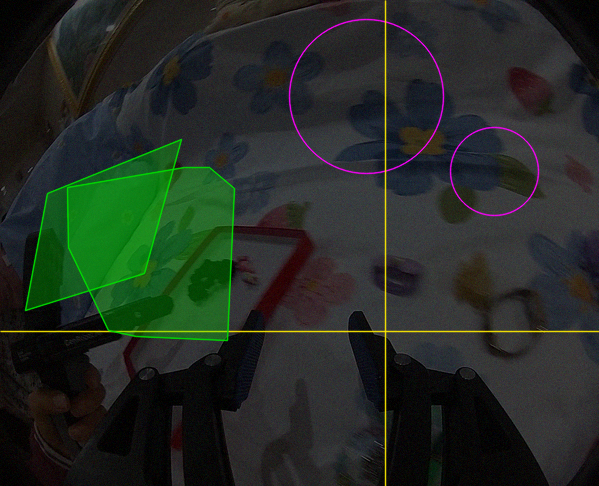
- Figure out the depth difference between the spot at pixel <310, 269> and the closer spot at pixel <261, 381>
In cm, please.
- 7.0 centimeters
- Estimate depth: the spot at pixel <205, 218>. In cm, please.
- 44.5 centimeters
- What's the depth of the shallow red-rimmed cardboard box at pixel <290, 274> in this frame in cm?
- 24.7 centimeters
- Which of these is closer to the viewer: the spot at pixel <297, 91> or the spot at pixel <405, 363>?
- The spot at pixel <405, 363>
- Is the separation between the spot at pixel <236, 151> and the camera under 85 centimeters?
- Yes
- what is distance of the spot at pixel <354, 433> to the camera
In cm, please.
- 13.1 centimeters
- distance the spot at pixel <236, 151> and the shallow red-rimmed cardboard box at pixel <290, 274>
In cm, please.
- 36.5 centimeters
